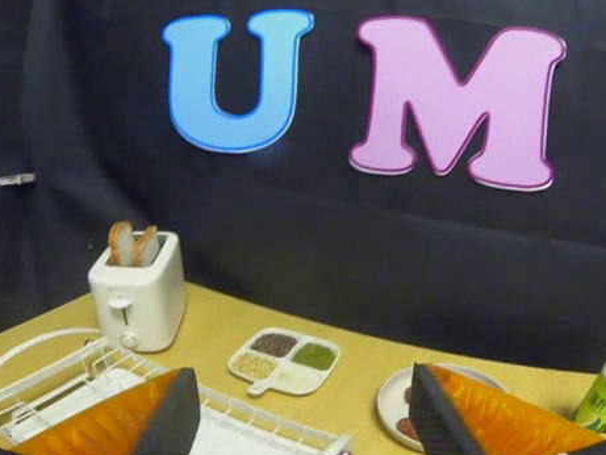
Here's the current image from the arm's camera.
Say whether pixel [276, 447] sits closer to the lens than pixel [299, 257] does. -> Yes
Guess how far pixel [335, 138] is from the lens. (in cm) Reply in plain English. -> Close to 72.8 centimetres.
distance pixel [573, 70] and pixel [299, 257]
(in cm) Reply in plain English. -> Roughly 63.0 centimetres.
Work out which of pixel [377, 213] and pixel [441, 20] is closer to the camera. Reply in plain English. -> Pixel [441, 20] sits closer.
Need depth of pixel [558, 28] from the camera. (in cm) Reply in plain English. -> About 52.6 centimetres from the camera.
